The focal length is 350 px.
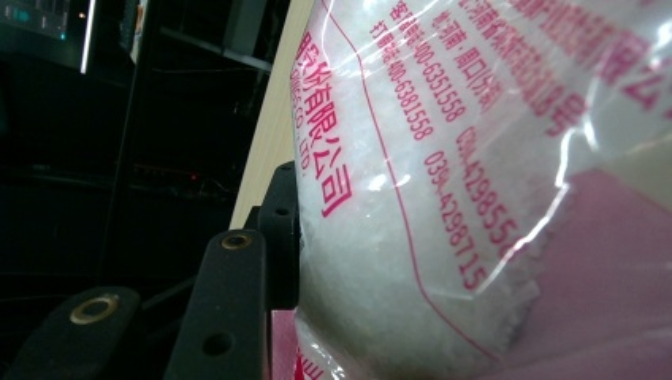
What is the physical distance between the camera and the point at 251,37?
1371 mm

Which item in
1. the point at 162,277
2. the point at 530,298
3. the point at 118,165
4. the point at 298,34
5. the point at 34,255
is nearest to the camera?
the point at 530,298

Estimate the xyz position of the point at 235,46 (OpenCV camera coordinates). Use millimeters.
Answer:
(-398, -569, 1356)

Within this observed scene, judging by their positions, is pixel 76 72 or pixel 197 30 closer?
pixel 76 72

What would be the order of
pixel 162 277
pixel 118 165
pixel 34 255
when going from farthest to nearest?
pixel 162 277, pixel 34 255, pixel 118 165

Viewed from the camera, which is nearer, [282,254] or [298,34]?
[282,254]

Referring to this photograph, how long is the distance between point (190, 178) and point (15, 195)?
23.45 inches

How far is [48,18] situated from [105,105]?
316mm

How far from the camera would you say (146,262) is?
1.392 m

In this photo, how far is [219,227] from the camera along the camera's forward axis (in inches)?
59.61

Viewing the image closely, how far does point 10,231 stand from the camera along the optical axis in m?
1.140

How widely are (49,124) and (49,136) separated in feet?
0.194

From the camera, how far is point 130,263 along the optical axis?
4.463 ft

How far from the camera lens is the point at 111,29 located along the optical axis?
1.319 meters

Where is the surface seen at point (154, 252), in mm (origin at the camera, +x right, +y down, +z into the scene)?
(-741, 254, 1399)

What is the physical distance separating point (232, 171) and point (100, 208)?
547 millimetres

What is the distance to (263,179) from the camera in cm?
47.2

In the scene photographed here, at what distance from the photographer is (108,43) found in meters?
1.336

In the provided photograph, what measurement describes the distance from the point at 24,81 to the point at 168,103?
1.512 feet

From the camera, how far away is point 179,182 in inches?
60.63

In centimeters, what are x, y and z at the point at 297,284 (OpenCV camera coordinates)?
(-0.9, 2.2, 8.1)

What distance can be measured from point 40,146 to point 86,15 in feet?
1.803

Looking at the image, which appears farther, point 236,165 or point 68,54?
point 236,165
